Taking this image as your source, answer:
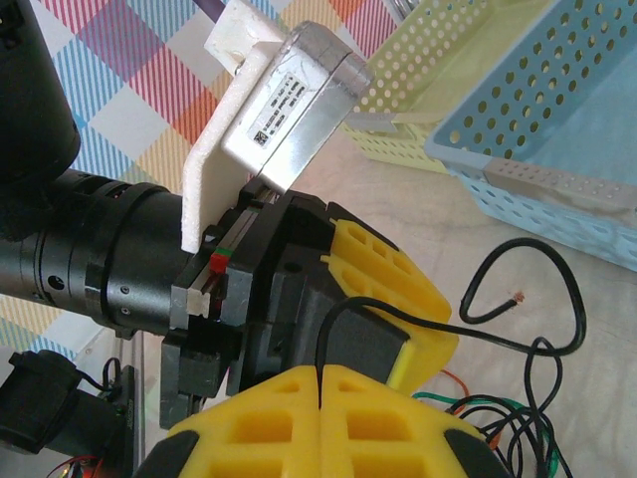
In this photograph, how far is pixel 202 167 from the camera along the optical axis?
109mm

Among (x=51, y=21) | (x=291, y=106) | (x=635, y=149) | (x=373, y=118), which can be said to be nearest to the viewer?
(x=291, y=106)

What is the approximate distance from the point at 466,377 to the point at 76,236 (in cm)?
22.1

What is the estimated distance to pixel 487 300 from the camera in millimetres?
262

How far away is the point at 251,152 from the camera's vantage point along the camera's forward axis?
0.11m

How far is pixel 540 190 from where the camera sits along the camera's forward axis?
0.619 feet

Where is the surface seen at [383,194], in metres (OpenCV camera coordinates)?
(0.075, -0.049, 0.418)

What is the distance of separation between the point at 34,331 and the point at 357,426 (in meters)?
0.80

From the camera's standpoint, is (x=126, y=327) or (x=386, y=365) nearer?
(x=386, y=365)

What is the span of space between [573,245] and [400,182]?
0.648 feet

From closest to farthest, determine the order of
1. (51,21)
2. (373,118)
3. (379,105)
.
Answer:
1. (373,118)
2. (379,105)
3. (51,21)

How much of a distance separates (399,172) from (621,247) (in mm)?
246

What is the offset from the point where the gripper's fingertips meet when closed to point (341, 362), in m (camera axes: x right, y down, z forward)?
(0.007, 0.004, 0.031)

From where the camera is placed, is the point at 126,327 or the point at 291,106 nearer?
the point at 291,106

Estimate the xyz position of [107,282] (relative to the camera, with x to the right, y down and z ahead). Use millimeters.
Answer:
(-71, 14, 134)

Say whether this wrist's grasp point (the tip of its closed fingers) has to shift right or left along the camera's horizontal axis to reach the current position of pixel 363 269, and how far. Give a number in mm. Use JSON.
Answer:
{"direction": "right", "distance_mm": 18}

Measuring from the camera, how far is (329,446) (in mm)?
60

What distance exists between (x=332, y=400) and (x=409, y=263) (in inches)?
4.19

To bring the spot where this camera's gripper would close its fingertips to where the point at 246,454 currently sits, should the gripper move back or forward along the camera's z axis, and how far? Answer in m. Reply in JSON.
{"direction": "back", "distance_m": 0.034}

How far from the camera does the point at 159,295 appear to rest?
0.13 metres

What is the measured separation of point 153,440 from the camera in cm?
40.6

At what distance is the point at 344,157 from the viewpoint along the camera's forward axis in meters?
0.53

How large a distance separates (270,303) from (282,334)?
12mm

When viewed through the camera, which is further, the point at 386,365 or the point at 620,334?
the point at 620,334

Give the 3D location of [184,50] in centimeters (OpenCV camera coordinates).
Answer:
(-20.8, -30.6, 62.5)

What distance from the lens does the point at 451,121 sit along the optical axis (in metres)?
0.27

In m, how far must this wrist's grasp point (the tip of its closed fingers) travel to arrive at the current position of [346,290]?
0.04
